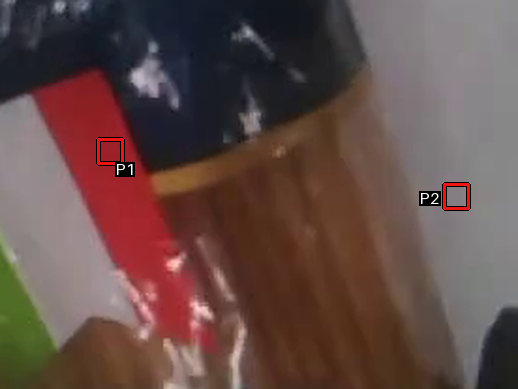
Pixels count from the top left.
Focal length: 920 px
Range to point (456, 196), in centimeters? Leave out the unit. 15.7
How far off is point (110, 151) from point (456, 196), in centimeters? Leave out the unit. 6.5
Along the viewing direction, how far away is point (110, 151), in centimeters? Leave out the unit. 11.8
